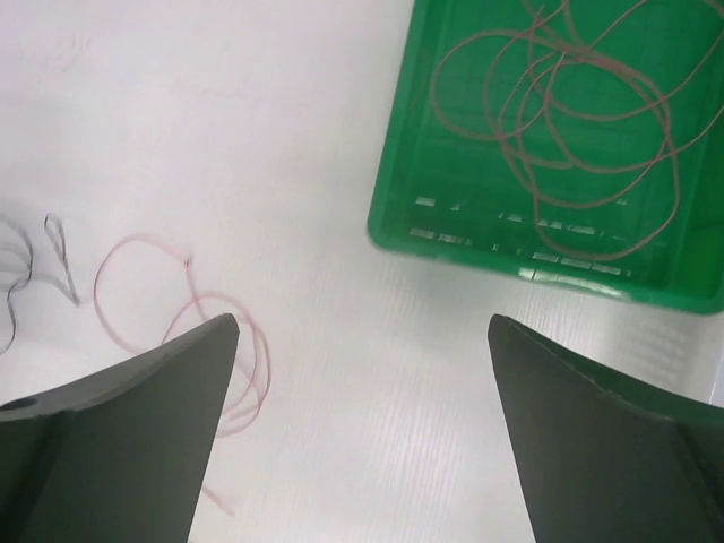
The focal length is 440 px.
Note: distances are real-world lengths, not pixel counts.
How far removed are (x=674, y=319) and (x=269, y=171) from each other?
37.5 centimetres

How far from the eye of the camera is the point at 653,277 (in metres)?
0.343

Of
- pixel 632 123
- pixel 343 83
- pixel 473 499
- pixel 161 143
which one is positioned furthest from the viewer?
pixel 161 143

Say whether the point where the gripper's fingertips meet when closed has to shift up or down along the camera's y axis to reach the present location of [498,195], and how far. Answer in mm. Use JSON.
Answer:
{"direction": "up", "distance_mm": 84}

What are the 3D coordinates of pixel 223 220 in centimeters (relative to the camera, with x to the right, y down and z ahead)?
(-13.6, -5.3, 43.7)

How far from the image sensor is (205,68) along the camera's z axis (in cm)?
44.5

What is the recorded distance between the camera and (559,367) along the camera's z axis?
9.7 centimetres

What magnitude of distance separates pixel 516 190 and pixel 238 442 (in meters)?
0.350

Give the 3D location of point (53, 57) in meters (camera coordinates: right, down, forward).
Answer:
(-0.343, -0.241, 0.489)

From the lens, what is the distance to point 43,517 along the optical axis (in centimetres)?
6.5

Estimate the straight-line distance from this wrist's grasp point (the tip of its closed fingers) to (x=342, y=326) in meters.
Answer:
0.261

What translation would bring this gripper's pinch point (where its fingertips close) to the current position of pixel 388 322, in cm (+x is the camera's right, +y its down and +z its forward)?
(2.6, 2.7, 25.0)

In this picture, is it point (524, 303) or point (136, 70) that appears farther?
point (136, 70)

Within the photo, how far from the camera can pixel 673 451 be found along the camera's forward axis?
60 mm

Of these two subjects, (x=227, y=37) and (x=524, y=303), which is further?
(x=227, y=37)

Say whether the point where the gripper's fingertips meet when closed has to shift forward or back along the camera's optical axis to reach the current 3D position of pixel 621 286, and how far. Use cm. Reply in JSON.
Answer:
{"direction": "forward", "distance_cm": 14.9}

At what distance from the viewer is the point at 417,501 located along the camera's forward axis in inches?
15.40

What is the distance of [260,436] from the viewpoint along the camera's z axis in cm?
42.5

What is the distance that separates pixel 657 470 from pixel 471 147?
0.346 metres

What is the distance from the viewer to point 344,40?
0.413 metres

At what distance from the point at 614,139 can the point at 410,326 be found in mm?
228

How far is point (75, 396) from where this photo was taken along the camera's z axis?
3.04 inches

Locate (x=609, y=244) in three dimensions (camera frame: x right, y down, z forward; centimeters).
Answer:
(20.0, -2.3, 35.1)

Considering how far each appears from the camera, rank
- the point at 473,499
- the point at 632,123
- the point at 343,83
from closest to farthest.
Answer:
the point at 632,123
the point at 473,499
the point at 343,83

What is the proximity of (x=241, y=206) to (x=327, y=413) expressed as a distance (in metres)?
0.216

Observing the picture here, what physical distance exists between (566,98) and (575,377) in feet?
1.119
